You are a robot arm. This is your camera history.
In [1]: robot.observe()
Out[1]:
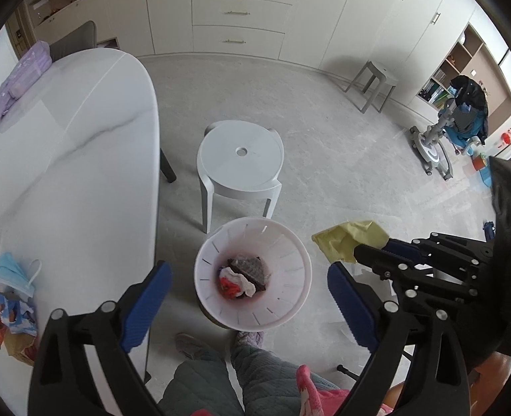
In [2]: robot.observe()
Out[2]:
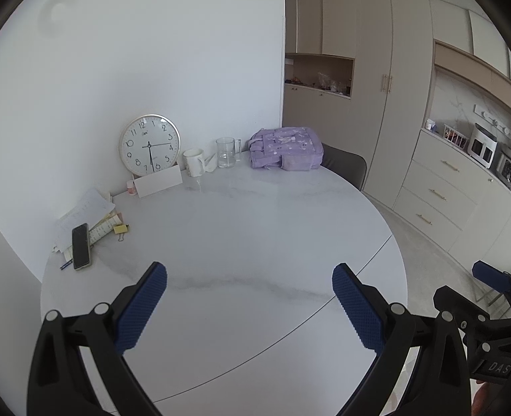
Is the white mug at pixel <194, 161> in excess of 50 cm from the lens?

Yes

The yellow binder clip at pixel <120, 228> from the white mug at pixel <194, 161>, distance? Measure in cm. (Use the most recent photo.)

39.5 cm

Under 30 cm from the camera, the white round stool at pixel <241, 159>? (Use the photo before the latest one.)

No

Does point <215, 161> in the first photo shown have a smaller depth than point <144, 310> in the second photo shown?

No

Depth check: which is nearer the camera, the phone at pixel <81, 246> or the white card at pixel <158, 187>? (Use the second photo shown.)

The phone

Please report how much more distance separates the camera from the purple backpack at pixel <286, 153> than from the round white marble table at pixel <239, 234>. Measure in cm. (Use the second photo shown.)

25.8 cm

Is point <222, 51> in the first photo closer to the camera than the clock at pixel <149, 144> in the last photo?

No

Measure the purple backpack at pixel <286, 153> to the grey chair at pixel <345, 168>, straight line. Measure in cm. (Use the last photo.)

28.6 cm

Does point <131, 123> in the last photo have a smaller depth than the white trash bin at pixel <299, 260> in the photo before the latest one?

No

